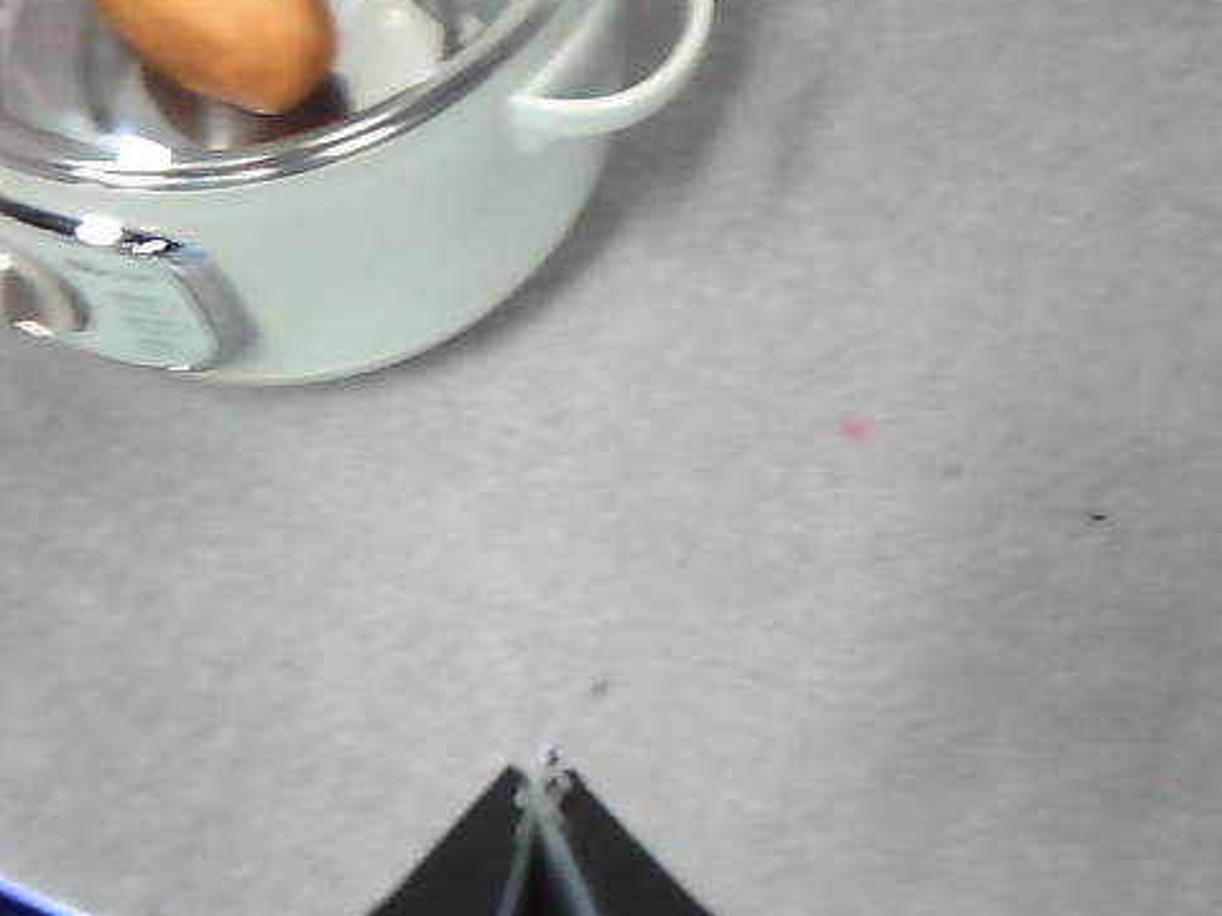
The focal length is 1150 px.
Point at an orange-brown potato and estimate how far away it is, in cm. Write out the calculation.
Location: (241, 31)
Endpoints: (123, 38), (335, 38)
Size in the image = 335 - 123 = 212 px
Actual size ~ 6.7 cm
Distance from the camera = focal length * actual size / size in the image = 1150 * 6.7 / 212 = 36.3 cm
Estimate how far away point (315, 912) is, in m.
0.37
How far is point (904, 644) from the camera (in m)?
0.40
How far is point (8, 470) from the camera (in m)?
0.41
